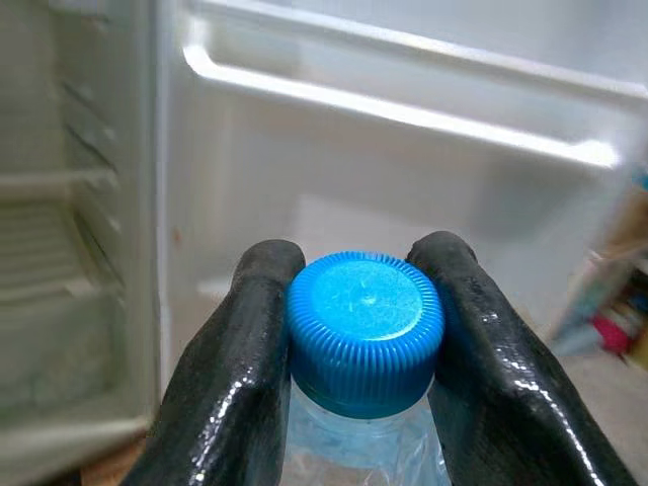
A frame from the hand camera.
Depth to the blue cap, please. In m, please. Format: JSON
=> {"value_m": 0.072}
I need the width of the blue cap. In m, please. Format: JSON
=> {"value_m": 0.026}
